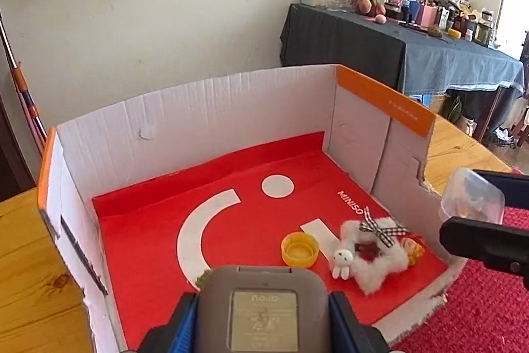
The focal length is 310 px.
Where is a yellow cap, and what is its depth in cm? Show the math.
Pixel: (300, 249)
Edge pixels: (281, 249), (319, 249)
Apparent size = 319 - 281 = 38 px
Physical size ≈ 3.1 cm
Distance from the camera = focal length × physical size / apparent size = 310 × 3.1 / 38 = 25.3 cm
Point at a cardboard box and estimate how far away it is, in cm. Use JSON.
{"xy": [377, 133], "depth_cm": 27.7}
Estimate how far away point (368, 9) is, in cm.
105.3
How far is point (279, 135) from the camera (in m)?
0.317
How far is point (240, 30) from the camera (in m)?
1.178
